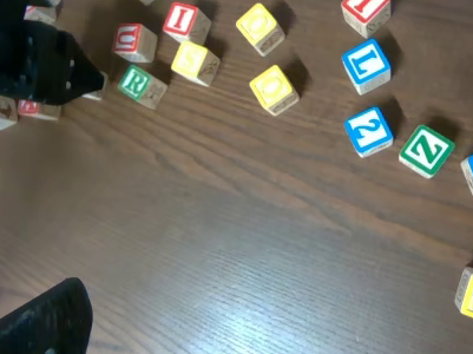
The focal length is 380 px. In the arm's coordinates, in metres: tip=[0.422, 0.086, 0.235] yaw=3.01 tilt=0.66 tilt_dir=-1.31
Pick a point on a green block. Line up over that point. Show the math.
Green block: at (427, 149)
Where the gripper would land: (352, 248)
Error right in the picture ≈ 0.061 m
Error up in the picture ≈ 0.075 m
Picture right, in the arm's axes = (cos(yaw), sin(yaw)) = (cos(3.01), sin(3.01)) = (-0.991, 0.131)
Picture up, in the arm's axes = (-sin(yaw), cos(yaw)) = (-0.131, -0.991)
Move = error right × picture right + error up × picture up = 0.061 × (-0.991, 0.131) + 0.075 × (-0.131, -0.991) = (-0.070, -0.066) m
Goal = tip + move = (0.422, 0.086) + (-0.070, -0.066) = (0.352, 0.020) m
Length of the move = √((-0.070)² + (-0.066)²) = 0.096 m
Lined up to begin with (within 0.02 m)? 0.096 ≥ 0.02, so no
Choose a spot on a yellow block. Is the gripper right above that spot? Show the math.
Yellow block: at (256, 24)
Where the gripper would land: (352, 248)
Error right in the picture ≈ -0.074 m
Error up in the picture ≈ 0.195 m
Picture right, in the arm's axes = (cos(yaw), sin(yaw)) = (cos(3.01), sin(3.01)) = (-0.991, 0.131)
Picture up, in the arm's axes = (-sin(yaw), cos(yaw)) = (-0.131, -0.991)
Move = error right × picture right + error up × picture up = -0.074 × (-0.991, 0.131) + 0.195 × (-0.131, -0.991) = (0.048, -0.203) m
Goal = tip + move = (0.422, 0.086) + (0.048, -0.203) = (0.470, -0.117) m
Length of the move = √(0.048² + (-0.203)²) = 0.209 m
Lined up (within 0.02 m)? 0.209 ≥ 0.02, so no
